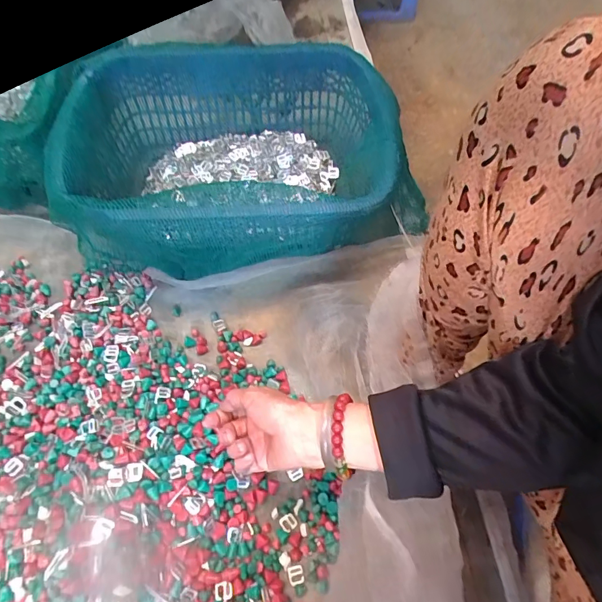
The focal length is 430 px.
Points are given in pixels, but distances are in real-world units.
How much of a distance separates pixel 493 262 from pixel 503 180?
5.6cm

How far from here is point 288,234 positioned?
1.897 feet

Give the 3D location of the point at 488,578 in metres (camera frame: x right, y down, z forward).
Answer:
(0.218, 0.322, 0.502)

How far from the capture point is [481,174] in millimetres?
266

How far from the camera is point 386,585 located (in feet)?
1.247

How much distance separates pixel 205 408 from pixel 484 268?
39.1 cm

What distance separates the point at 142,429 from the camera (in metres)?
0.538

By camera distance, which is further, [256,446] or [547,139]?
[256,446]

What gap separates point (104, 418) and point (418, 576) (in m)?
0.400

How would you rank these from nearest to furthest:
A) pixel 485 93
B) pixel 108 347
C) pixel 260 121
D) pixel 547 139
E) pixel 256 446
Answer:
pixel 547 139 → pixel 256 446 → pixel 108 347 → pixel 260 121 → pixel 485 93

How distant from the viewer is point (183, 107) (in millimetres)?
742

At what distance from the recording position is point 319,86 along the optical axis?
757mm

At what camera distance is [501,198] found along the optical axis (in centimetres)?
26.2

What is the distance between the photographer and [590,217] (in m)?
0.233

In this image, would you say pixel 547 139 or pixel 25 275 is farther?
pixel 25 275

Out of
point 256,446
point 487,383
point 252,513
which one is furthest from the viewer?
point 252,513

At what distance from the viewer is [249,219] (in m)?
0.540

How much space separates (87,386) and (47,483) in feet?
0.400

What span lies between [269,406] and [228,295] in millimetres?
292

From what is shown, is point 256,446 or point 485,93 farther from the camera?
point 485,93

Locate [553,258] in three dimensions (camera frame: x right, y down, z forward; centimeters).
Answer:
(14.9, -2.5, 25.5)

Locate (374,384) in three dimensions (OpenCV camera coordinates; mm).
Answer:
(79, 91, 469)

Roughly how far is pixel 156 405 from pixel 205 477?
114 mm
